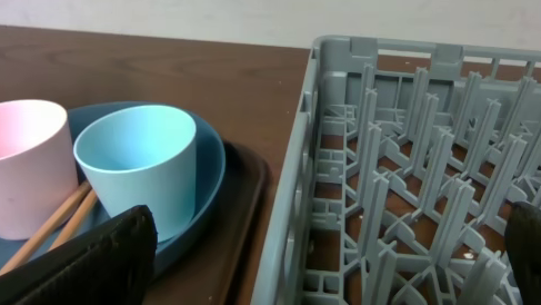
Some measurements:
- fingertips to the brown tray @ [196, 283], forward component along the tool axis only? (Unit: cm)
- 10.0 centimetres
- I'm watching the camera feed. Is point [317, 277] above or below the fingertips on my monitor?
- Below
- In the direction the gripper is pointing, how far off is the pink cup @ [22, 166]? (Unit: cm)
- 11.7 centimetres
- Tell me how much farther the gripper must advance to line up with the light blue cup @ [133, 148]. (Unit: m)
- 0.166 metres
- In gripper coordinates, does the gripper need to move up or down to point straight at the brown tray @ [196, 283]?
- Down
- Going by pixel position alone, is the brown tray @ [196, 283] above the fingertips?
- No
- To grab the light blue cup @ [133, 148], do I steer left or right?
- Left
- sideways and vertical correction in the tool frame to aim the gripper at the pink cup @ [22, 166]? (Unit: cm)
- Left by 19.1 centimetres, down by 6.0 centimetres
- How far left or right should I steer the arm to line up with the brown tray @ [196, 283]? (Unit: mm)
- Left by 87 millimetres
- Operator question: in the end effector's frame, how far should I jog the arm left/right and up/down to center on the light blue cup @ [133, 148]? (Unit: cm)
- Left by 14.7 centimetres, down by 7.6 centimetres
